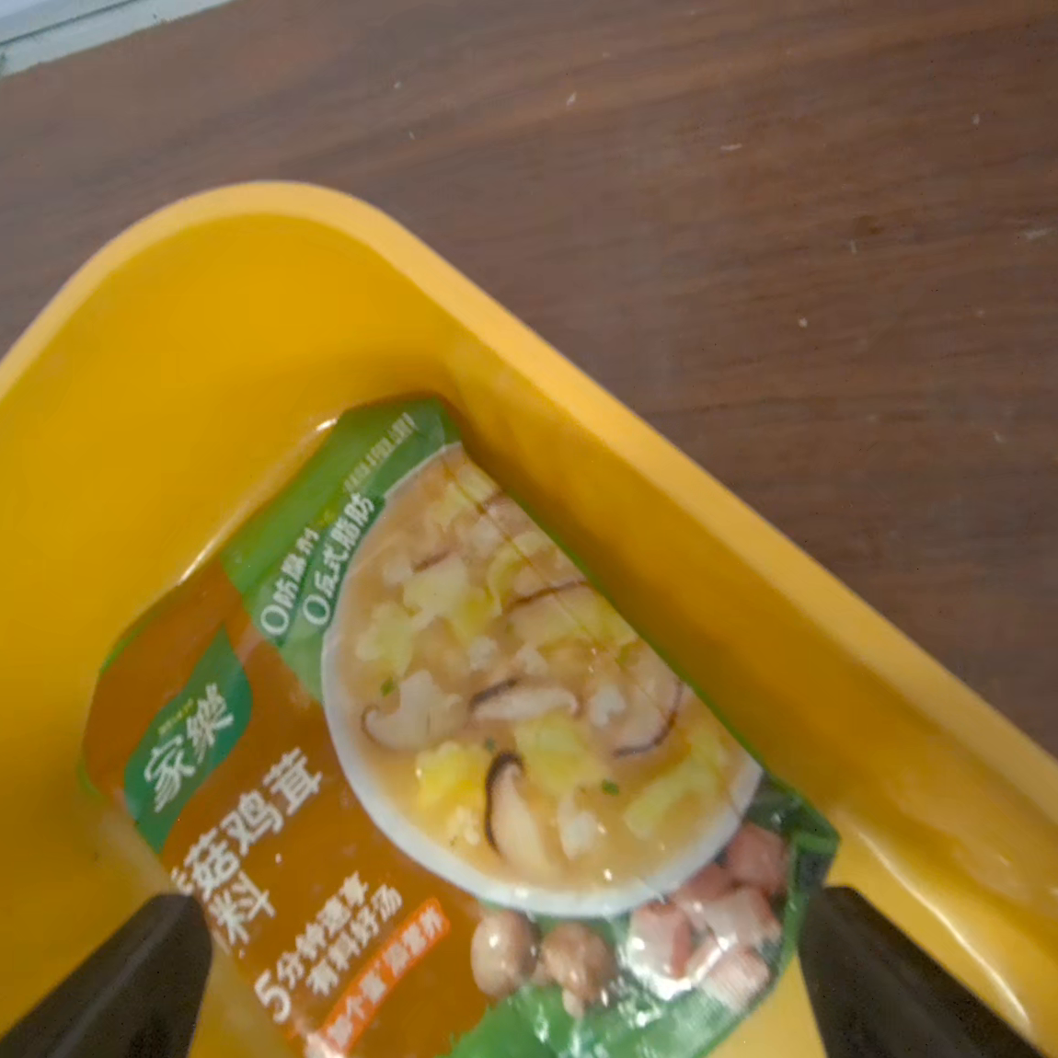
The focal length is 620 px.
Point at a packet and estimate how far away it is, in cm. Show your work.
Location: (488, 853)
Opposite edges: (252, 986), (634, 632)
Apparent size = √((634 - 252)² + (986 - 632)²) = 521 px
True size ≈ 10.6 cm
Depth = focal length · true size / apparent size = 620 · 10.6 / 521 = 12.6 cm
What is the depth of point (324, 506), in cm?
14.6
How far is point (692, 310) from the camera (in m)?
0.161
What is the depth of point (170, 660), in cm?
15.0
